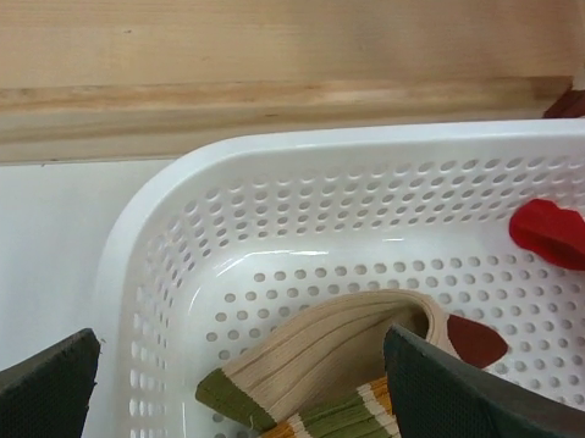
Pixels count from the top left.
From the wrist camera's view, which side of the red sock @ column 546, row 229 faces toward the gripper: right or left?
left
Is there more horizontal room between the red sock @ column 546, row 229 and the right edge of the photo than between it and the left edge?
no
